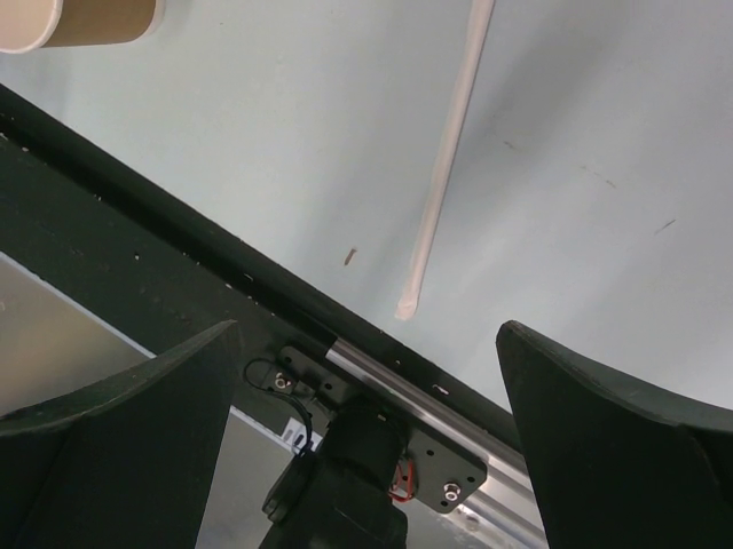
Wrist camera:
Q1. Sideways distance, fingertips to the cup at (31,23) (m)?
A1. 0.171m left.

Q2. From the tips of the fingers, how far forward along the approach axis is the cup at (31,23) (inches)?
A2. 6.3in.

